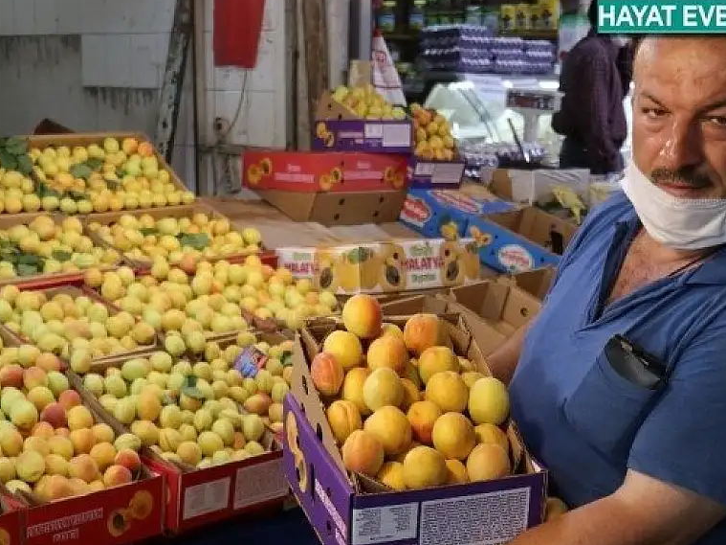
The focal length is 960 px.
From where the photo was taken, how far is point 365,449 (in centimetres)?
151

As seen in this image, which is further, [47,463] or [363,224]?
[363,224]

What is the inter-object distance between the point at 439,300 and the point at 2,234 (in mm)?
1764

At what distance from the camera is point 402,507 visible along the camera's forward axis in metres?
1.46

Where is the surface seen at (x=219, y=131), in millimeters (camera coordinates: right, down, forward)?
(-917, -900, 6184)

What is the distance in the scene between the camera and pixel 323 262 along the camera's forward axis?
3866mm

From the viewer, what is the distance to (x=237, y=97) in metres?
6.03

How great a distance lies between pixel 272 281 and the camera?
3.74 metres

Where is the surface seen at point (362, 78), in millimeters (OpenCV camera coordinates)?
(-5, -1120, 5554)

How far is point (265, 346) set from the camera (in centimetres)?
315

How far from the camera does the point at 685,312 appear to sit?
153 cm

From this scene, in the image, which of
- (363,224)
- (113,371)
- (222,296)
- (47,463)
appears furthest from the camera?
(363,224)

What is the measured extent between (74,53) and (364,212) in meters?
3.57

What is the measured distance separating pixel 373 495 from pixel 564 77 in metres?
5.63

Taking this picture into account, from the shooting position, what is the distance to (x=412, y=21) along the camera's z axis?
8.16 meters

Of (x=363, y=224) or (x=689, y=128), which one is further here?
(x=363, y=224)

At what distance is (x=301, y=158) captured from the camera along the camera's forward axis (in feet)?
15.0

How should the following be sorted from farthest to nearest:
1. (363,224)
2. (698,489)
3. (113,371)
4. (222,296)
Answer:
(363,224) > (222,296) > (113,371) > (698,489)

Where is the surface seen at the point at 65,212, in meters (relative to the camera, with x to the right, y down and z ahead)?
(-1.25, -0.25, 4.08)

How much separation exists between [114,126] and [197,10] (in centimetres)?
130

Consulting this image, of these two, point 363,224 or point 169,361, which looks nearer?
point 169,361

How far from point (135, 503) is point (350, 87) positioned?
353 centimetres

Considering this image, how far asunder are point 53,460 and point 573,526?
140 centimetres
